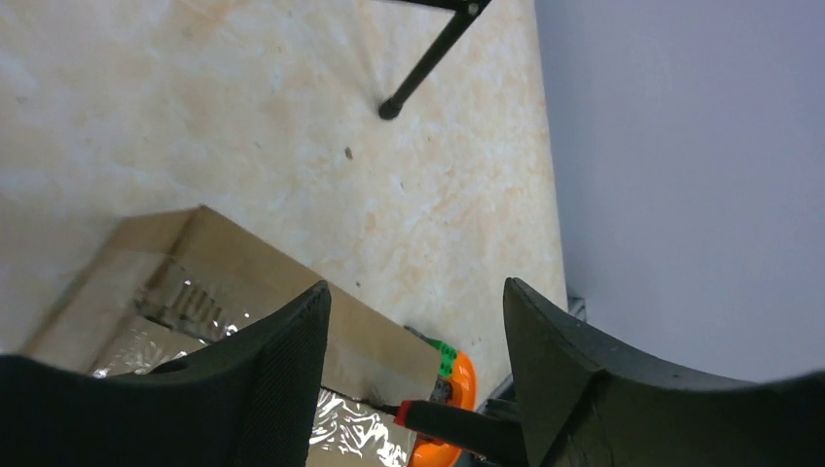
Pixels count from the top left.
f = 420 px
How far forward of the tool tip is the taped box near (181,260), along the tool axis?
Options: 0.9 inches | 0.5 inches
0.5 inches
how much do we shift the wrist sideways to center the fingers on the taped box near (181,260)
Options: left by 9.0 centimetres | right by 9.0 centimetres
left by 9.0 centimetres
